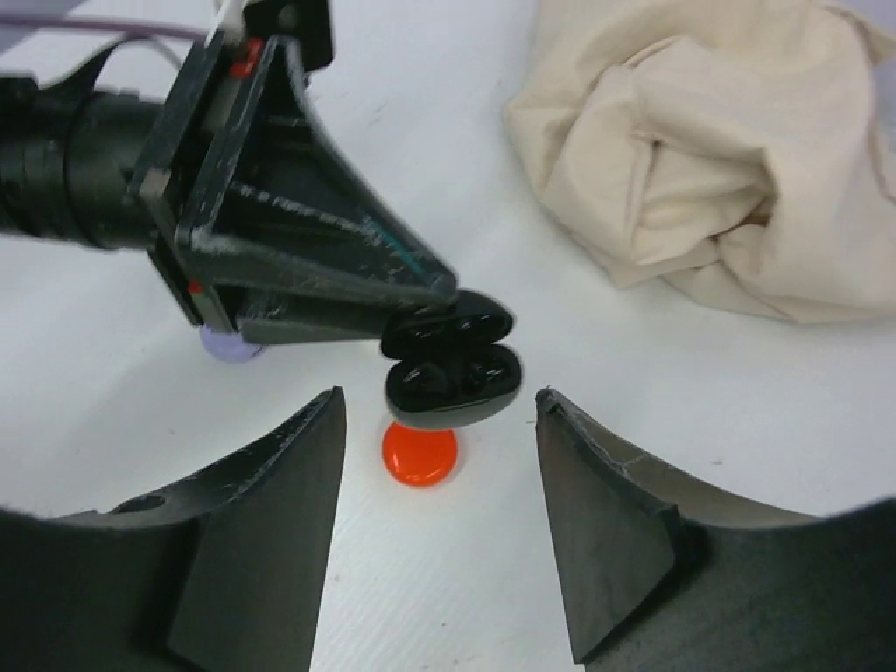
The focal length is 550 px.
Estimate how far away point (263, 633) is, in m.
0.082
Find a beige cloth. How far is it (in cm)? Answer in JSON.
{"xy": [702, 139], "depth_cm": 34.0}
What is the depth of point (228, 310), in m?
0.190
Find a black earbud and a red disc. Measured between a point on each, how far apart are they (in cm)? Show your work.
Black earbud: pixel (452, 378), depth ≈ 18.3 cm
Red disc: pixel (417, 458), depth ≈ 34.1 cm
Gap in the image plane ≈ 6.5 cm
Depth gap = 34.1 - 18.3 = 15.8 cm
Distance = √(gap in the image plane² + depth gap²) = √(6.5² + 15.8²) = 17.1 cm
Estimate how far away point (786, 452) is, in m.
0.363
